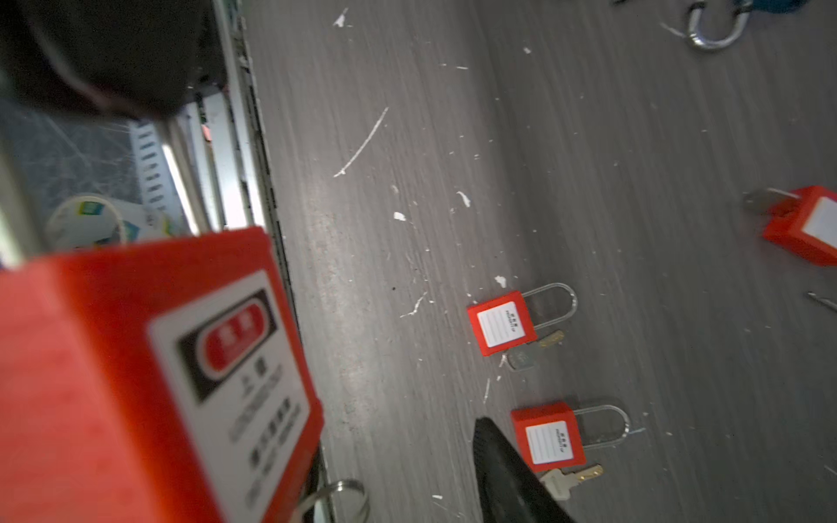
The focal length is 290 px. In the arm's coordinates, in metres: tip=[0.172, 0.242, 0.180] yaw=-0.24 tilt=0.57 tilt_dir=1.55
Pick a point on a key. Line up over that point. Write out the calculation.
Key: at (559, 482)
Going straight down, the gripper lands at: (425, 340)
Error right in the image: about 0.109 m
Error up in the image: about -0.106 m
Image right, in the arm's axes = (cos(yaw), sin(yaw)) = (cos(-0.24), sin(-0.24)) = (0.971, -0.238)
Image up, in the arm's axes = (-sin(yaw), cos(yaw)) = (0.238, 0.971)
Move = error right * image right + error up * image up = 0.109 * (0.971, -0.238) + (-0.106) * (0.238, 0.971) = (0.081, -0.129) m
Goal = tip + move = (0.172, 0.242) + (0.081, -0.129) = (0.253, 0.113) m
Length of the move = sqrt(0.081^2 + (-0.129)^2) = 0.152 m
Lined up before the move (within 0.02 m)? 0.152 >= 0.02, so no
